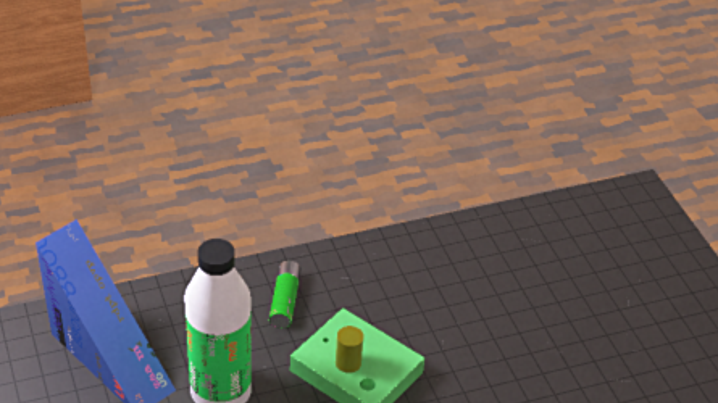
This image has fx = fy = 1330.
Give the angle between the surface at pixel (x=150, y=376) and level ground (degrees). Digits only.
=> 43
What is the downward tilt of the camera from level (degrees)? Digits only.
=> 43
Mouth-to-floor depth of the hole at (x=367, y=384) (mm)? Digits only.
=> 9
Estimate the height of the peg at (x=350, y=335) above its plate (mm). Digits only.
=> 37
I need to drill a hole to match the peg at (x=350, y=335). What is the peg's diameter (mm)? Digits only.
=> 24
